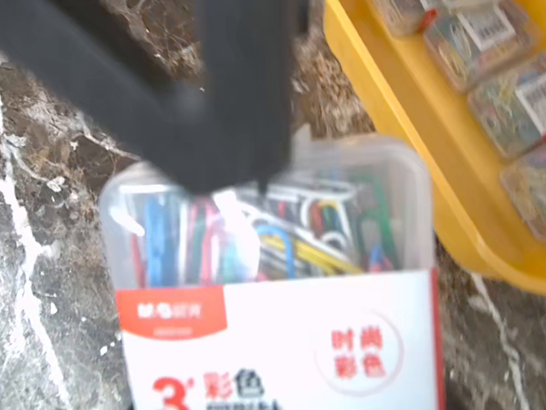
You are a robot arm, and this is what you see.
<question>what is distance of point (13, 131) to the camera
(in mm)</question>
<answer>296 mm</answer>
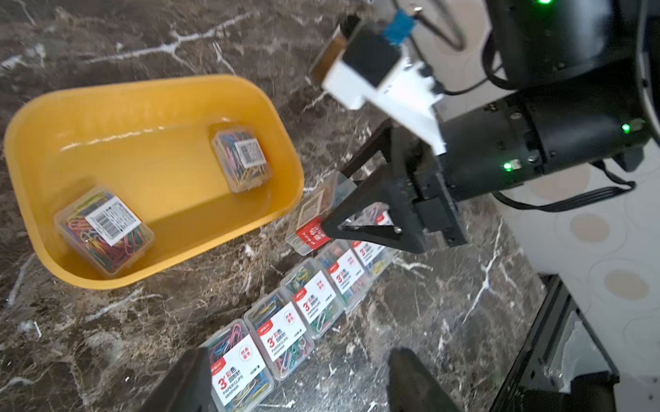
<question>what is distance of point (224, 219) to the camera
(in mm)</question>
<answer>350 mm</answer>
